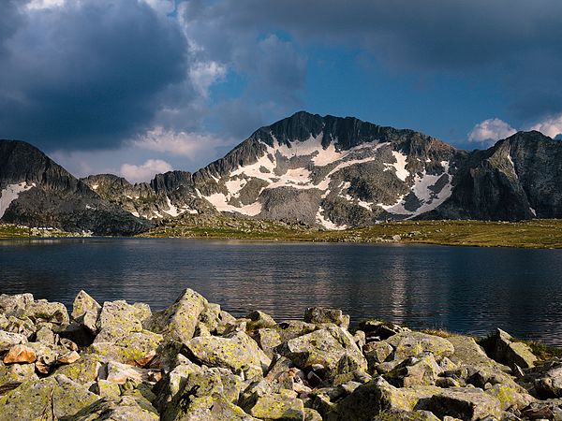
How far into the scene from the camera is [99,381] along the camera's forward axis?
648 inches

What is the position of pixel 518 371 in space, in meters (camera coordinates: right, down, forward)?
(12.38, 8.45, 25.88)

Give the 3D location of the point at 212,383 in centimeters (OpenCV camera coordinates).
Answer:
(-210, 528, 1490)

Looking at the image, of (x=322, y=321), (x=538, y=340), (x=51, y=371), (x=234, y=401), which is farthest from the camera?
(x=538, y=340)

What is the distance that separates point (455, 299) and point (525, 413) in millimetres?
57844

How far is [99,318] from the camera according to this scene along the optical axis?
25.8 meters

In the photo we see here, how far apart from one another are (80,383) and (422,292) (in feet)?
229

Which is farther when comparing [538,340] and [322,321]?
[538,340]

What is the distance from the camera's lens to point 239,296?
71.4 meters

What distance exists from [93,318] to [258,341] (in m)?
9.04

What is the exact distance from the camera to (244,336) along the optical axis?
23.6 metres

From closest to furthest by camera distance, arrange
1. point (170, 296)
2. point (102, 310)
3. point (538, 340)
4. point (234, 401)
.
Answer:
point (234, 401)
point (102, 310)
point (538, 340)
point (170, 296)

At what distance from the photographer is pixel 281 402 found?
15.3 m

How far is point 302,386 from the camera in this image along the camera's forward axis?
1883 cm

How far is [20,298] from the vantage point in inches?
1648

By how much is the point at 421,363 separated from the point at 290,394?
22.5ft

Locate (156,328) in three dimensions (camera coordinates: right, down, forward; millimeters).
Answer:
(-7007, 6706, 27495)

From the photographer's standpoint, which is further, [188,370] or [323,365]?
[323,365]

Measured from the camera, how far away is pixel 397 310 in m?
62.2

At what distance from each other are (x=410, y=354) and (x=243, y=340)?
28.1ft

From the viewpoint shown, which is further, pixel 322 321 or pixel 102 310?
pixel 322 321

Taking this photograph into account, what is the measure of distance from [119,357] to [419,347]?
579 inches

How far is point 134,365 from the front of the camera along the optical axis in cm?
2168
